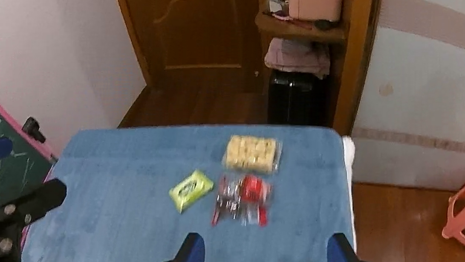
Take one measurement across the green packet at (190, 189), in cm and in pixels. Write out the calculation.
True size ≈ 7.2 cm
Edge pixels: (174, 202), (207, 177)
Size in the image = √((207 - 174)² + (202 - 177)²) = 41 px
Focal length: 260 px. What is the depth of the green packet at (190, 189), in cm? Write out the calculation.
Depth = focal length · true size / size in the image = 260 · 7.2 / 41 = 45.7 cm
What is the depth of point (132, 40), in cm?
135.8
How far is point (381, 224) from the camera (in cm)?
108.2
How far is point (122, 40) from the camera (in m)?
1.281
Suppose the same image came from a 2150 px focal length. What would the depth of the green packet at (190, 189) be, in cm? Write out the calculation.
Depth = focal length · true size / size in the image = 2150 · 7.2 / 41 = 377.6 cm
